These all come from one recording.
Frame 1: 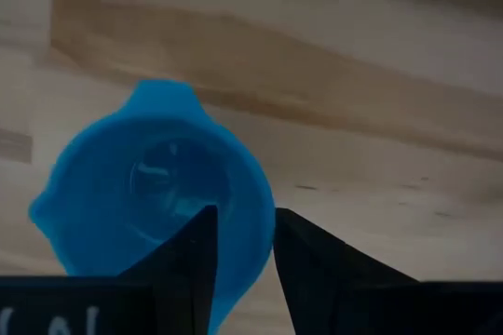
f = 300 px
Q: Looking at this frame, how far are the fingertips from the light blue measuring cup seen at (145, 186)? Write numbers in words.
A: Five centimetres
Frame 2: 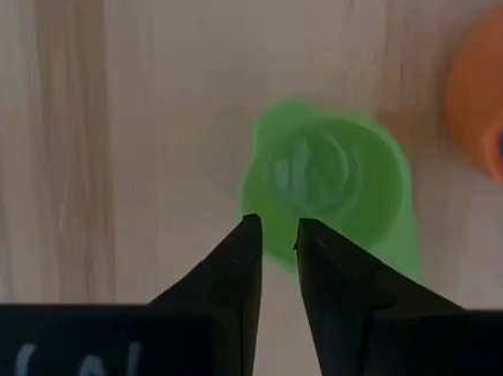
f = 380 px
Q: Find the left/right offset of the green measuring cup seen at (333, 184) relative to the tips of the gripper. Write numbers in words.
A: Right: two centimetres
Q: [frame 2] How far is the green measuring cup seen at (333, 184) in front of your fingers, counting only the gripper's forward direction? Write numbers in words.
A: Five centimetres
